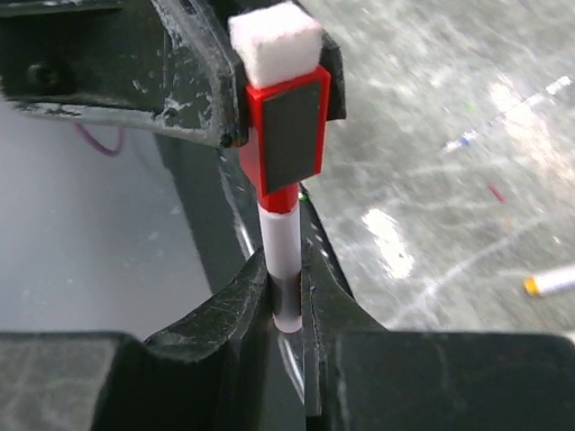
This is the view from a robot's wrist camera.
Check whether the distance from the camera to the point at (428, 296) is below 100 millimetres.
no
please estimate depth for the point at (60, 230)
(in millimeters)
531 millimetres
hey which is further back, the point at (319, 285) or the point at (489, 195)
the point at (489, 195)
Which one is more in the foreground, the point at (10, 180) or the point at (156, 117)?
the point at (156, 117)
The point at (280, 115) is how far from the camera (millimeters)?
70 millimetres
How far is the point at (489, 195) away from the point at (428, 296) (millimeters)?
85 millimetres
